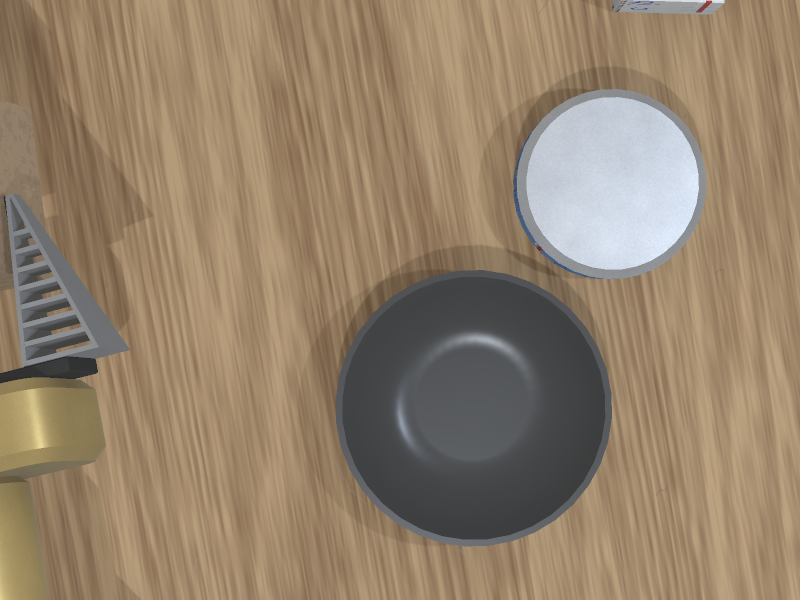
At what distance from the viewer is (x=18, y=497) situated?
28.64 inches

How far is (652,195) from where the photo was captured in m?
0.84

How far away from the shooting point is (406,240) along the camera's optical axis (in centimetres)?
87.7

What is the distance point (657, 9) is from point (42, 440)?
0.35 meters

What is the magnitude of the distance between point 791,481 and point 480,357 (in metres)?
0.16

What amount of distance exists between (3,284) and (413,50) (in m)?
0.23

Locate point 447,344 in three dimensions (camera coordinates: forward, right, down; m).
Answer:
(0.873, 0.022, 0.021)

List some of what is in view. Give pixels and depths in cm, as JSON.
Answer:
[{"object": "can", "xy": [609, 184], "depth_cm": 84.2}]

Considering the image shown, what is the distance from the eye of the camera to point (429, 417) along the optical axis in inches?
34.39

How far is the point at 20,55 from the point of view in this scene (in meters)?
0.88

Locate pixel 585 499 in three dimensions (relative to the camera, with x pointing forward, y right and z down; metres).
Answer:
(0.878, 0.086, 0.093)

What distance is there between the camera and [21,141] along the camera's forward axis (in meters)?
0.77

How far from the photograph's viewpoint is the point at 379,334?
856 mm

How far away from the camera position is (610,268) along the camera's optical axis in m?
0.84

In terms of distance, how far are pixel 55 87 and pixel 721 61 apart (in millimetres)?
309
